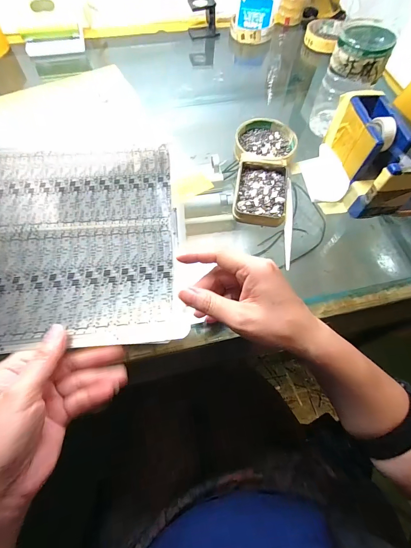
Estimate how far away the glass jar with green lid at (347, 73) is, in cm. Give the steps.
Opposite edges: (373, 23), (323, 137)
Real size across the line of sight: about 16.5 cm
Size in pixels = sqrt((373 - 323)^2 + (137 - 23)^2) = 124 px
Focal length: about 270 px
Depth = focal length * real size / size in pixels = 270 * 16.5 / 124 = 35.9 cm
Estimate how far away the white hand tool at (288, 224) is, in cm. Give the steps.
Opposite edges: (288, 177), (288, 270)
Real size across the line of sight: about 11.1 cm
Size in pixels = 270 - 177 = 93 px
Depth = focal length * real size / size in pixels = 270 * 11.1 / 93 = 32.2 cm
